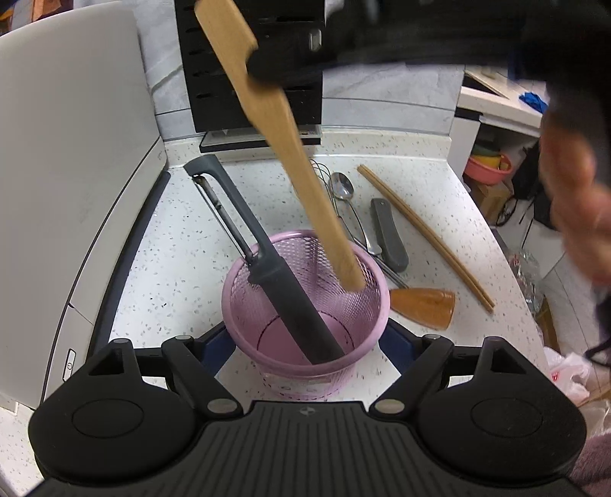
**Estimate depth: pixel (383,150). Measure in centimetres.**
39.7 centimetres

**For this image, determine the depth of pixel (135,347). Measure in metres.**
0.216 metres

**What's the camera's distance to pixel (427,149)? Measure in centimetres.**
39.6 centimetres

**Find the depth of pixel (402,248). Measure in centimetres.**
27.8 centimetres

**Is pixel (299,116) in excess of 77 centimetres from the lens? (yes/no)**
No

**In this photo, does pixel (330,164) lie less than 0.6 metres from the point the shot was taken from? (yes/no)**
Yes

